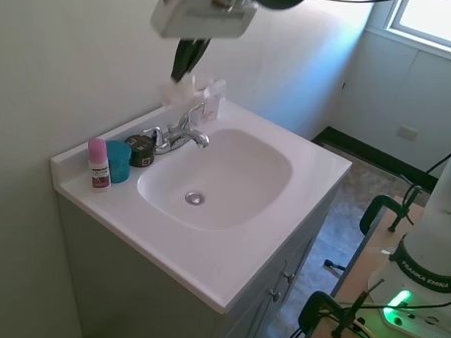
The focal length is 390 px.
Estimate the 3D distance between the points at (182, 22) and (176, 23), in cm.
1.2
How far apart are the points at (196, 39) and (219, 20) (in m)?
0.048
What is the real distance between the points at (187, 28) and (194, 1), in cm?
4.5
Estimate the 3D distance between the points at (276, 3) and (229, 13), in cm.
18.7
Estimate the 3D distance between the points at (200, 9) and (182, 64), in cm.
11.5
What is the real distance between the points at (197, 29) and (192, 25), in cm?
1.6
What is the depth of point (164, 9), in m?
0.577
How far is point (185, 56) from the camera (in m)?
0.687
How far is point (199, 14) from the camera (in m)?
0.608
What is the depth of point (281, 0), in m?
0.481
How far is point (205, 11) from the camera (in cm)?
61.5
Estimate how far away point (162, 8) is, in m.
0.579
